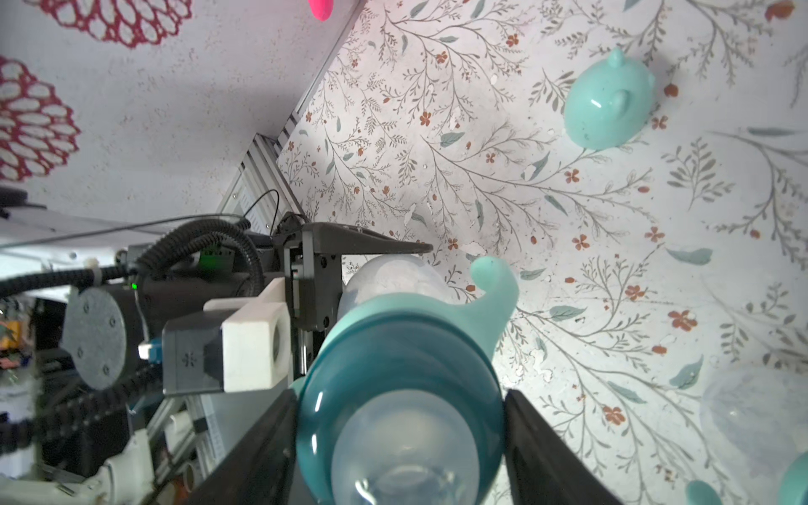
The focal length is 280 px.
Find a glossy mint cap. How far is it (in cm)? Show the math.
Location: (610, 99)
Edge pixels: (575, 81), (643, 125)
Size in pixels = √((643 - 575)² + (125 - 81)²) = 81 px
Physical size ≈ 6.6 cm
Depth = focal length × physical size / size in pixels = 280 × 6.6 / 81 = 22.8 cm
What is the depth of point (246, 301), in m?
0.162
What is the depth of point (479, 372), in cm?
8.6
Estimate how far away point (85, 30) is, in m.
0.380
